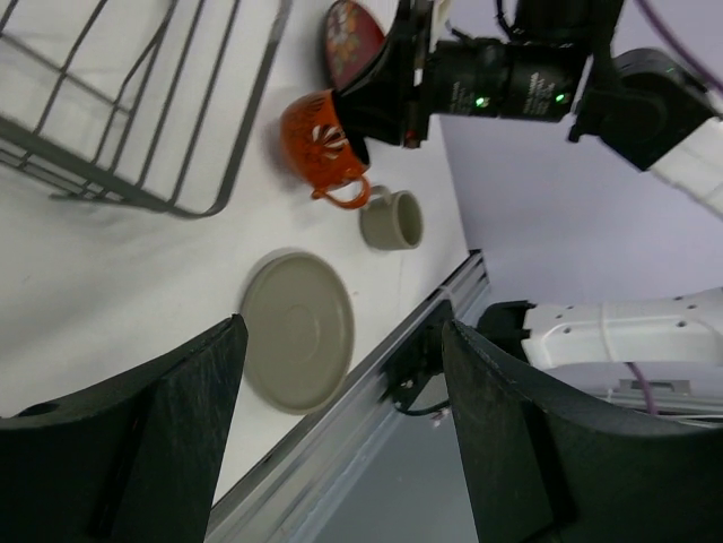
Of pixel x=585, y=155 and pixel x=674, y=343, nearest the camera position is pixel x=674, y=343.
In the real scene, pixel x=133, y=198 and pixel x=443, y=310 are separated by 529 mm, point to point.
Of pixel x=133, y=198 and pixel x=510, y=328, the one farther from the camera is pixel x=510, y=328.
